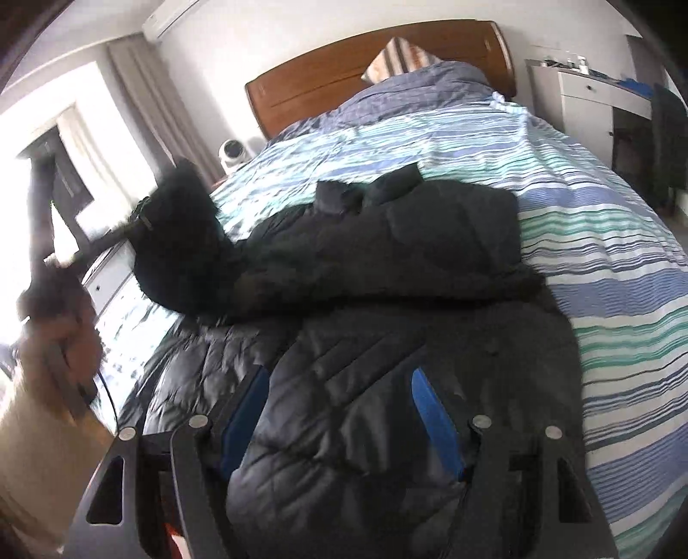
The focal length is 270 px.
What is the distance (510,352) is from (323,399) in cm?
13.6

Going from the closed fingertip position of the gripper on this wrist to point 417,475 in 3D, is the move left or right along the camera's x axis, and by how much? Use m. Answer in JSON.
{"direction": "right", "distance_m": 0.045}

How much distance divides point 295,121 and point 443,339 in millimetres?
1897

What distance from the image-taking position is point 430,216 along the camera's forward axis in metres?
0.33

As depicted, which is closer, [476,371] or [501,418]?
[501,418]

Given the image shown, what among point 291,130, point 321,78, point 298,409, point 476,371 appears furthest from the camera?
point 291,130

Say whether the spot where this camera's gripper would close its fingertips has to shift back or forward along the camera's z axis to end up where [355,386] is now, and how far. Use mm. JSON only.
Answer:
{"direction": "forward", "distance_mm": 50}

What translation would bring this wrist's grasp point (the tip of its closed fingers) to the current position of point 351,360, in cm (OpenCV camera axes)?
(0.8, 1.2, 6.9)

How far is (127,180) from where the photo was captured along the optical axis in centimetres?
174.1

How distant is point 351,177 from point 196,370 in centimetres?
55.1

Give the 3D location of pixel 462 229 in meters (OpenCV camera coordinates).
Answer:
(0.141, -0.075, 0.269)

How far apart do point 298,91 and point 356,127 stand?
0.74 metres

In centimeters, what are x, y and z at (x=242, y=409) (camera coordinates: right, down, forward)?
(-3.3, 3.9, 8.2)

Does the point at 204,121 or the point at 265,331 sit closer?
the point at 265,331

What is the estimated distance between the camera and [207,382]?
220mm

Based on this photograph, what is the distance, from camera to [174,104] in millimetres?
1567

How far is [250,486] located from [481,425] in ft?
0.53

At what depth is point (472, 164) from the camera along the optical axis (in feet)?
1.53

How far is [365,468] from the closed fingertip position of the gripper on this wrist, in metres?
0.07

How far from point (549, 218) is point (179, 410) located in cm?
50.1

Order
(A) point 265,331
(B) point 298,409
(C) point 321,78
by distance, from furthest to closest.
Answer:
(C) point 321,78, (A) point 265,331, (B) point 298,409

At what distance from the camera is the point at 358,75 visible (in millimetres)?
1208

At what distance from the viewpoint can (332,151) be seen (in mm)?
855

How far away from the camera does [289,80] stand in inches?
52.24

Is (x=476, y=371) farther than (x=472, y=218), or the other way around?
(x=472, y=218)

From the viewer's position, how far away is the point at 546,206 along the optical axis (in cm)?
28.9

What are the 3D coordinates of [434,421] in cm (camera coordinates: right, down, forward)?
(3.4, 4.4, 8.2)
